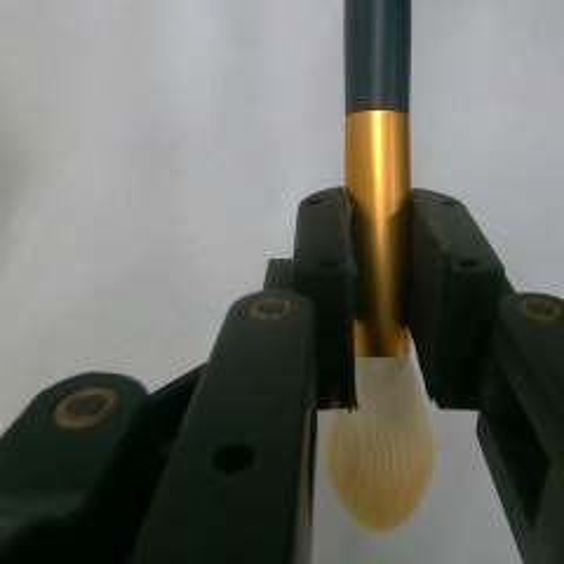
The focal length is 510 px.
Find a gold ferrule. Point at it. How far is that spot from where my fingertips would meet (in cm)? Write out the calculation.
Where the fingertips would meet: pixel (370, 260), depth ≈ 10.8 cm
Gold ferrule: pixel (377, 168), depth ≈ 10.4 cm
Forward = object depth − fingertip depth = 10.4 − 10.8 = -0.4 cm
Right of the fingertips ≈ 0.1 cm
Down from the fingertips ≈ -1.9 cm
Distance = √(forward² + right² + down²) = √((-0.4)² + 0.1² + (-1.9)²) = 1.9 cm
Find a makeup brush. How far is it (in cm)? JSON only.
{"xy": [379, 440], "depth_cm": 9.6}
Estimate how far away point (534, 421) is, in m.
0.068
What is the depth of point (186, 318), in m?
0.167
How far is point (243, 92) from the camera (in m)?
0.172
